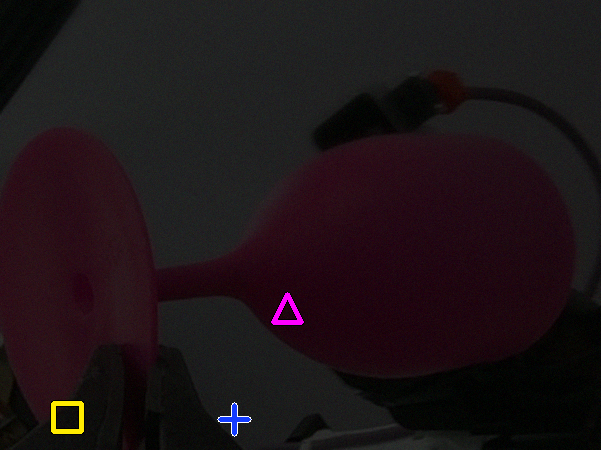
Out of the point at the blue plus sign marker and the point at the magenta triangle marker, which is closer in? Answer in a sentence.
The nearer one is the point at the magenta triangle marker.
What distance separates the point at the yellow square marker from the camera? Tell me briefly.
95 mm from the camera.
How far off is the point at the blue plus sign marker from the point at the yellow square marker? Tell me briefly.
Looks like 793 mm.
